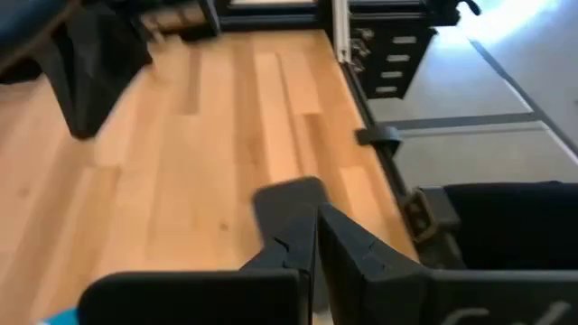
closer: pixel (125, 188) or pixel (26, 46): pixel (26, 46)
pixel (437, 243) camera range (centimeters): 28
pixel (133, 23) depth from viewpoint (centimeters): 20
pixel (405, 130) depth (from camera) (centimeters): 162
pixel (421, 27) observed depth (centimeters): 59
